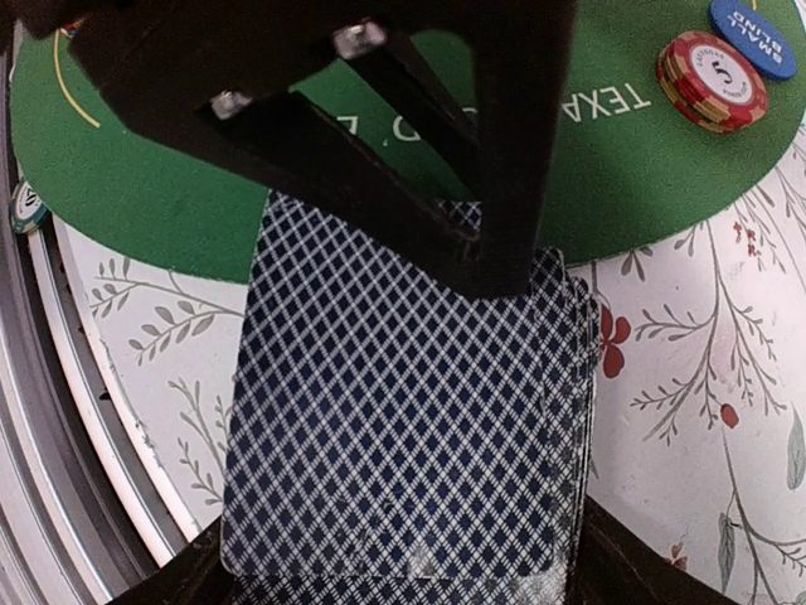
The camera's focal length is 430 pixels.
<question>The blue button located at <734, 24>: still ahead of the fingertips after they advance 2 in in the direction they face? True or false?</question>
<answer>true</answer>
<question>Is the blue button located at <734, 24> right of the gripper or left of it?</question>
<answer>right</answer>
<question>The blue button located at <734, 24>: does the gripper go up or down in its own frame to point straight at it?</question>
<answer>up</answer>
